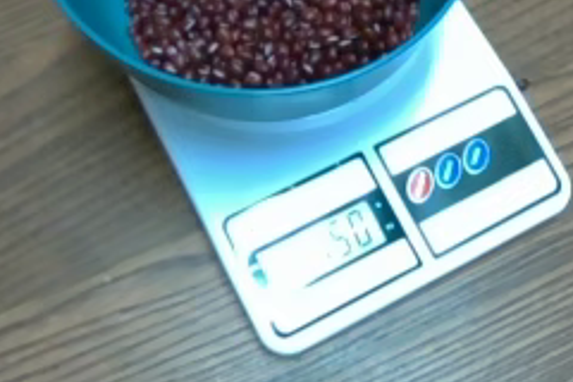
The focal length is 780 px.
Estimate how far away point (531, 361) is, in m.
0.333
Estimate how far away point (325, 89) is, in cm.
26.6
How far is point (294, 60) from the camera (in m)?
0.310
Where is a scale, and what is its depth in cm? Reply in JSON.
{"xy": [356, 196], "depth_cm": 33.2}
